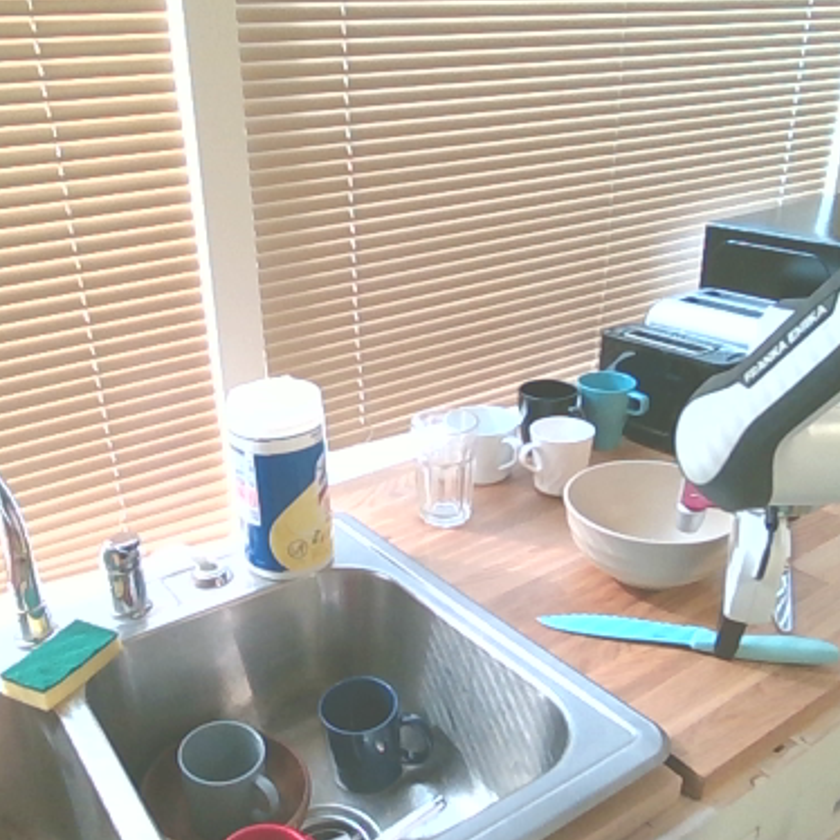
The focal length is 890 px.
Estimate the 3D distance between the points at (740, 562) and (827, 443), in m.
0.148
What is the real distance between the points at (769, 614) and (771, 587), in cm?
2.5
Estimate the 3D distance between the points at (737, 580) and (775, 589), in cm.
2.9
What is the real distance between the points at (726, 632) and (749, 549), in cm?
15.2
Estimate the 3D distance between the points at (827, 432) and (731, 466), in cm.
6.9
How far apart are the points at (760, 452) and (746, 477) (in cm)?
2.1
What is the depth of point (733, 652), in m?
0.847
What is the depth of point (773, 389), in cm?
57.5
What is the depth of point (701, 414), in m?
0.641
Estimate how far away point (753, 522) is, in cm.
74.4
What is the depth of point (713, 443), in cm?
62.7
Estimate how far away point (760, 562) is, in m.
0.709
